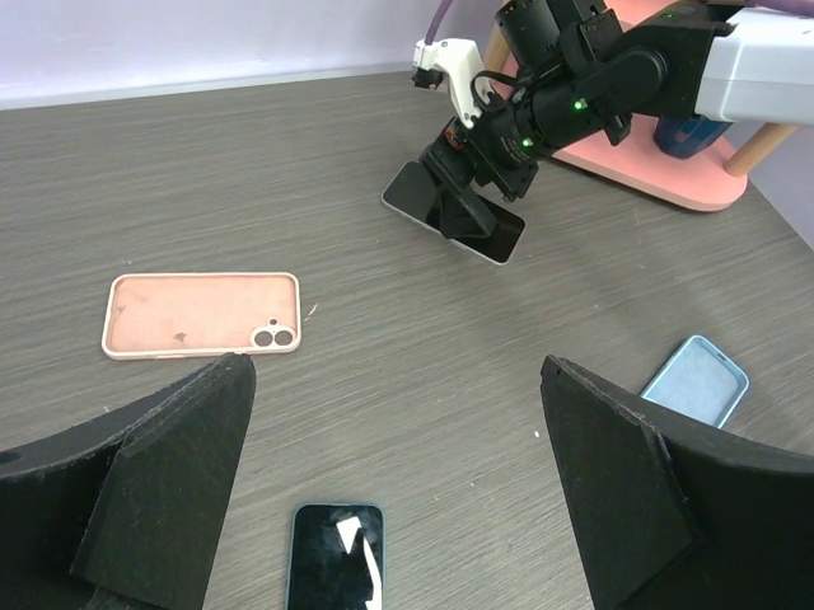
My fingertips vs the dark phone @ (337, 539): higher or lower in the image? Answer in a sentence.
In the image, the fingertips appear higher than the dark phone @ (337, 539).
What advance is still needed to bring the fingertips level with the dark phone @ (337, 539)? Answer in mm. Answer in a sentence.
Counting only the direction the gripper points, the dark phone @ (337, 539) is ahead of the jaw tips by 25 millimeters.
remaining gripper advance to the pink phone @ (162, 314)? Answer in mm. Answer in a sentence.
Projected onto the approach axis, the distance from the fingertips to the pink phone @ (162, 314) comes to 198 millimeters.
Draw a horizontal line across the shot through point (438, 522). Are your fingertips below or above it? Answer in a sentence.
The fingertips appear above point (438, 522) in the shot.
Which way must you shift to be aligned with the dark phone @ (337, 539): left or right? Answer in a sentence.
The side of the gripper that the dark phone @ (337, 539) is on is the left.
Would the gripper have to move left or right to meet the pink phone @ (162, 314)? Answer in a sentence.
To reach the pink phone @ (162, 314), the hand has to go left.
